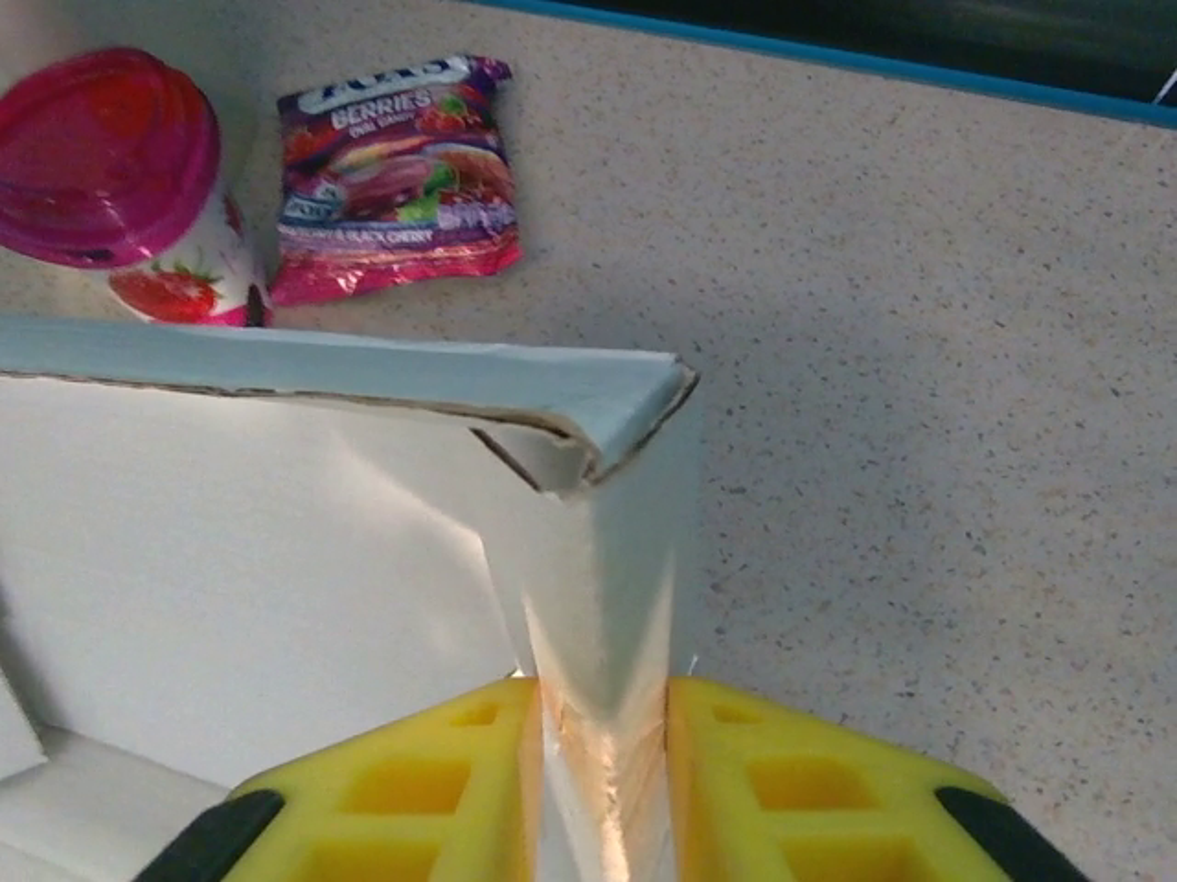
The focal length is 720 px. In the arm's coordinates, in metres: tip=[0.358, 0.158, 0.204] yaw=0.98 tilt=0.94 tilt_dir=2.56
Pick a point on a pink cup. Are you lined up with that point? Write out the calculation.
Pink cup: pixel (113, 188)
Where the gripper would land if lowered vertically: (614, 786)
Gap right in the picture: about -0.174 m
Gap up in the picture: about 0.190 m
Picture right, in the arm's axes = (cos(yaw), sin(yaw)) = (cos(0.98), sin(0.98)) = (0.557, 0.830)
Picture up, in the arm's axes = (-sin(yaw), cos(yaw)) = (-0.830, 0.557)
Move = gap right * picture right + gap up * picture up = -0.174 * (0.557, 0.830) + 0.190 * (-0.830, 0.557) = (-0.255, -0.039) m
Goal = tip + move = (0.358, 0.158) + (-0.255, -0.039) = (0.103, 0.119) m
Distance to move = sqrt((-0.255)^2 + (-0.039)^2) = 0.258 m
Lined up (within 0.02 m)? 0.258 >= 0.02, so no
